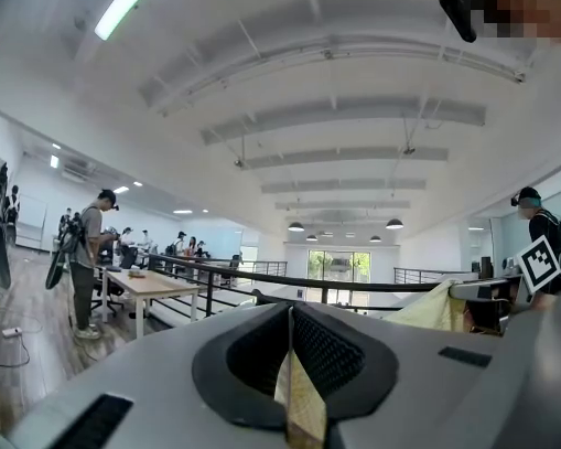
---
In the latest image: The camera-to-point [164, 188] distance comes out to 2.76 m.
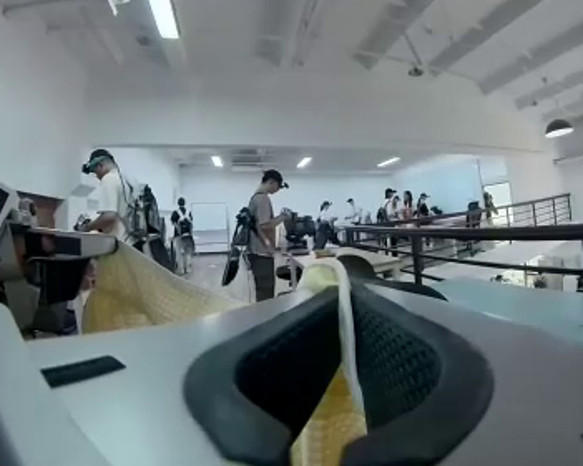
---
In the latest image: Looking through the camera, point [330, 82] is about 3.34 m away.
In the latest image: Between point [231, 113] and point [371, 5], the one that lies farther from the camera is point [231, 113].
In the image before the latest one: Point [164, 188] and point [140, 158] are 0.69 m apart.
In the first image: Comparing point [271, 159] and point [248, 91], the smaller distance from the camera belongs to point [248, 91].
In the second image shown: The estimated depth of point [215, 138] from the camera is 3.17 m.
